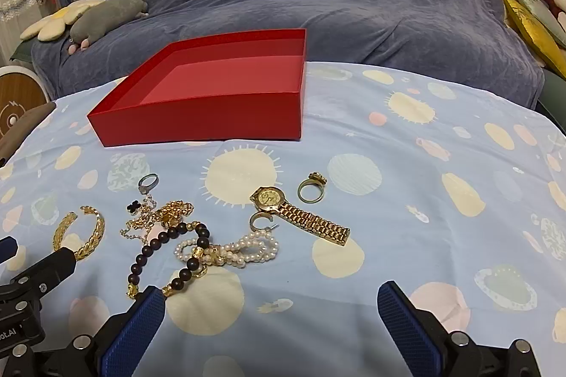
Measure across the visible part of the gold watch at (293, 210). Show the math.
True span ~ 7.7 cm
Opposite edges: (253, 193), (349, 234)
Span in the image = sqrt((349 - 253)**2 + (234 - 193)**2) = 104 px
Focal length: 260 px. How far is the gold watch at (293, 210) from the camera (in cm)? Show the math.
Depth = focal length * true span / span in the image = 260 * 7.7 / 104 = 19.2 cm
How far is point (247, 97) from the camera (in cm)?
20.5
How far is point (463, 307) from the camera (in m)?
0.128
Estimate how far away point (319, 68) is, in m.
0.343
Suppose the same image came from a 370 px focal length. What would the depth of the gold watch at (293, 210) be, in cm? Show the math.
Depth = focal length * true span / span in the image = 370 * 7.7 / 104 = 27.4 cm
